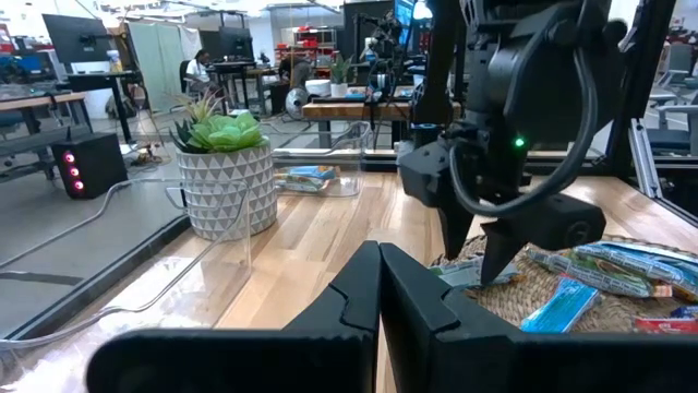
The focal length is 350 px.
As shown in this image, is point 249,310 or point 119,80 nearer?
point 249,310

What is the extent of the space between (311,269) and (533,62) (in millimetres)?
324

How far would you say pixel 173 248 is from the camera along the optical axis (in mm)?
487

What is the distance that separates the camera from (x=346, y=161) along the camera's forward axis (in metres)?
0.809

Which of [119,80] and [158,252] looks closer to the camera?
[158,252]

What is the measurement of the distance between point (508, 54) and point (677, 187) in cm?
69.9

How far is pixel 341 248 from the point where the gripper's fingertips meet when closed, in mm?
367

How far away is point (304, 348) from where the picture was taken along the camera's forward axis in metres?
0.034

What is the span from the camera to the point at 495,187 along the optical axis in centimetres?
28.6

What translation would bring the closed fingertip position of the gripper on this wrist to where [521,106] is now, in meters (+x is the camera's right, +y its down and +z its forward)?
(0.085, -0.071, 0.087)

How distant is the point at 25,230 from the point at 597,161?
3.579 metres

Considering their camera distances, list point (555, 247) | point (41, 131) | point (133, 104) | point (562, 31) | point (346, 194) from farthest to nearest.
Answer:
point (133, 104) → point (41, 131) → point (346, 194) → point (555, 247) → point (562, 31)

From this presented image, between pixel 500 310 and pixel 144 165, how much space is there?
183.22 inches

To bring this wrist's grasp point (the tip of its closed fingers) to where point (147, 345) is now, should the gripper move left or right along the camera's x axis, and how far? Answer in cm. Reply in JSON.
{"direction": "left", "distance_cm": 3.0}

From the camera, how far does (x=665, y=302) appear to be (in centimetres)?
33.4

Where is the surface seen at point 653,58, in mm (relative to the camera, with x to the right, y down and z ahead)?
(522, -244, 603)

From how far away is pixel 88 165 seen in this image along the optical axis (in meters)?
3.188

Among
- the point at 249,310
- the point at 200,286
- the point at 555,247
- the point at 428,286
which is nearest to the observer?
the point at 428,286

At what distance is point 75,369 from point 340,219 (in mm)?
357

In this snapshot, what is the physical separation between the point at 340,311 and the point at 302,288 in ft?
1.128

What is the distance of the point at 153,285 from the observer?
0.406 m

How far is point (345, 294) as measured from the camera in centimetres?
7.1

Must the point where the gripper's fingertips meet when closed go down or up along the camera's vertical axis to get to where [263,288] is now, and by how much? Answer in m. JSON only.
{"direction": "down", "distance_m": 0.081}

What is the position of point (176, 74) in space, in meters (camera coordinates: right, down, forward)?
(-2.353, -1.678, 4.713)

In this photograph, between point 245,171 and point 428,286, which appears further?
point 245,171

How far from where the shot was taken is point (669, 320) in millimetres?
298

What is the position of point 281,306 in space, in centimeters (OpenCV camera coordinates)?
(-7.2, 11.1, 36.7)
